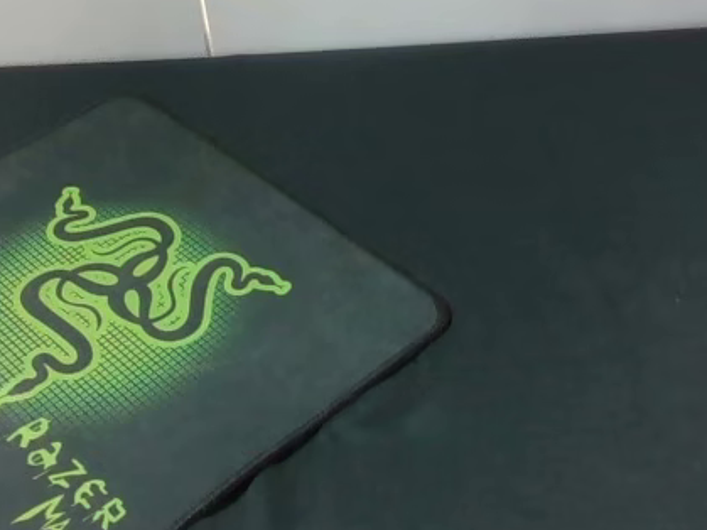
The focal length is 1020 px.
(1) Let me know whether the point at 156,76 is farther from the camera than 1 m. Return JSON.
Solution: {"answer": false}
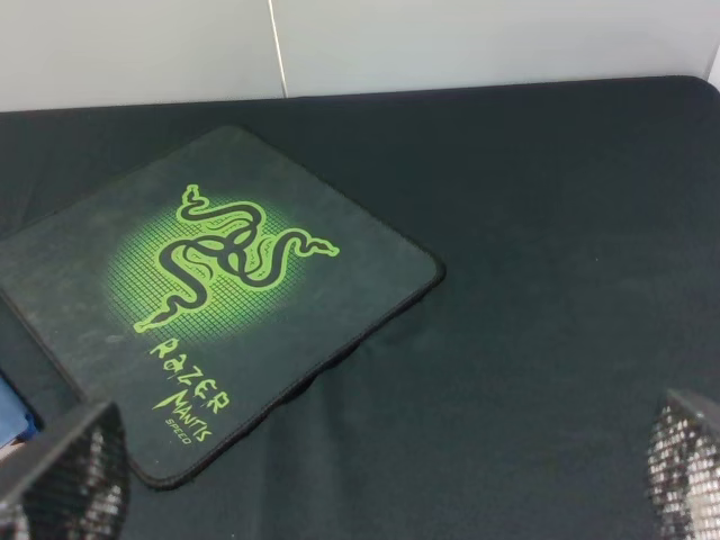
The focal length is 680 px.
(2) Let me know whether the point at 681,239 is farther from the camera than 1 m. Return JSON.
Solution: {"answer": false}
